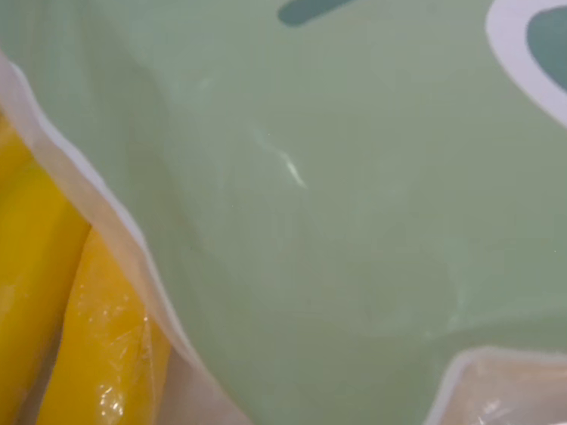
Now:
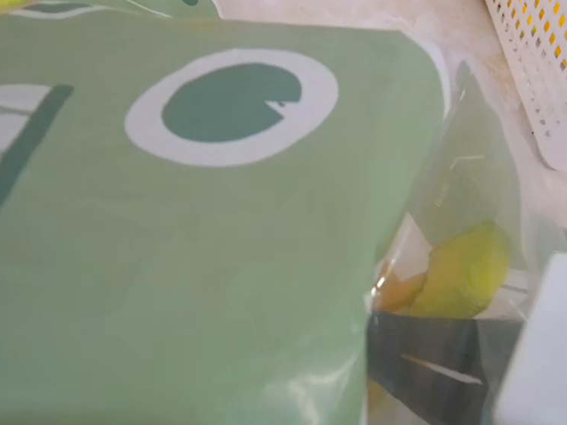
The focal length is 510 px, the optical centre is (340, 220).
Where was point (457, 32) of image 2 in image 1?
out of view
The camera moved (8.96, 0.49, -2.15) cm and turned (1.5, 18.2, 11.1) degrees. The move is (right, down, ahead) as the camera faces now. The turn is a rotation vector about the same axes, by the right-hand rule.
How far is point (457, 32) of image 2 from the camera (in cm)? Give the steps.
Match in image 1: out of view, so can't triangulate
Estimated depth: about 40.2 cm
